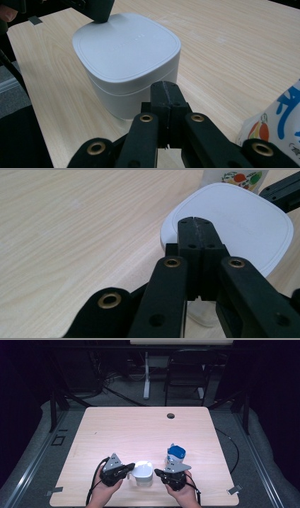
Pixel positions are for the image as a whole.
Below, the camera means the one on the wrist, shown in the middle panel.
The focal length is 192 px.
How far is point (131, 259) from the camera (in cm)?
23.6
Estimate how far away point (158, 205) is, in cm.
29.8
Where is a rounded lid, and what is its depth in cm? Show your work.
Position in the image: (241, 222)
Endpoints: (172, 210), (291, 241)
Size in the image = √((291 - 172)² + (241 - 210)²) = 123 px
Actual size ≈ 7.1 cm
Distance from the camera = focal length · actual size / size in the image = 192 · 7.1 / 123 = 11.1 cm
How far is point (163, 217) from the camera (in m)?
0.28
